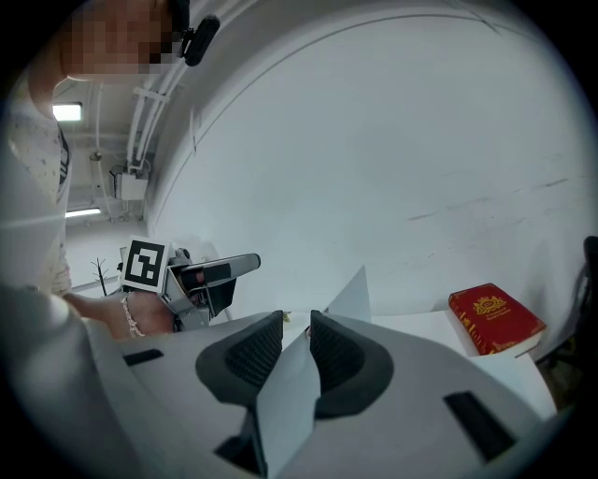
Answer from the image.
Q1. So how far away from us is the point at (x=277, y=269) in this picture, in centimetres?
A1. 67.8 centimetres

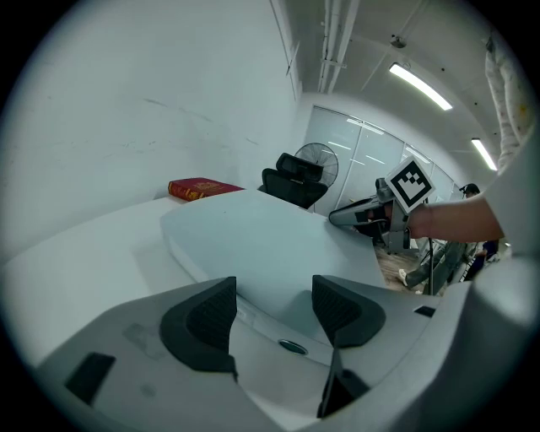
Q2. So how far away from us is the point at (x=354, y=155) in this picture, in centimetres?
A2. 210.9 centimetres

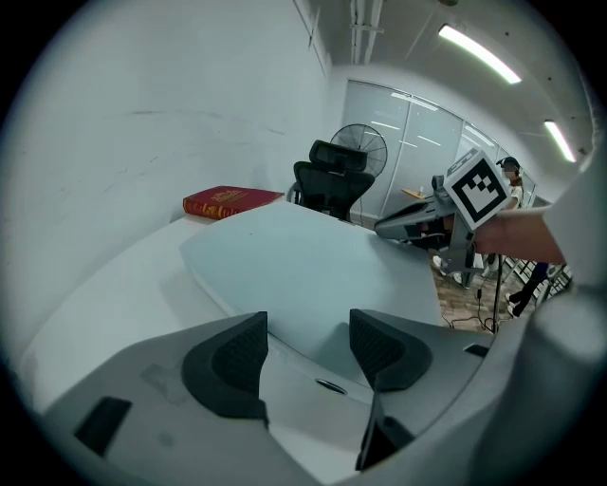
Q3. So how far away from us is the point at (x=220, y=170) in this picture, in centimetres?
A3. 49.7 centimetres

